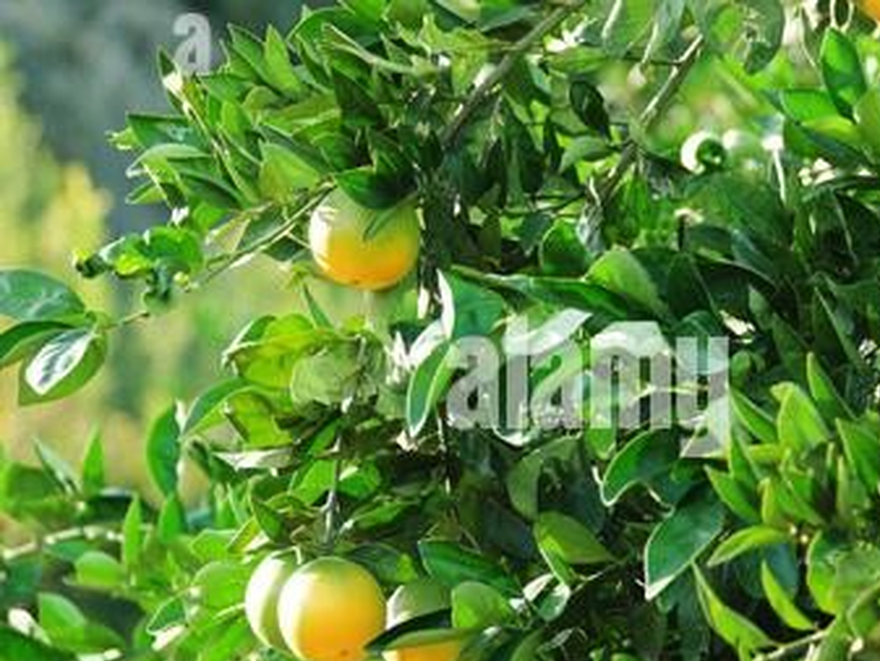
Q: What distance is the tree branch near (x=651, y=118) from the camera at (metres)?
A: 2.32
Q: Length of the straight line joining the point at (x=312, y=536) and the tree branch near (x=651, y=118) (metres)?
A: 0.43
Q: So how far away from us is the point at (x=463, y=641) in this picture (metres)?
A: 2.03
Q: How far from the camera would you say the point at (x=312, y=536) is (metres)?
A: 2.13
Q: Please report the distance between the lens and the point at (x=583, y=105). (Unit: metres)
A: 2.30
Q: Please tell me the depth of the point at (x=466, y=11) as seen from the camera. (Unit: metres)
A: 2.20
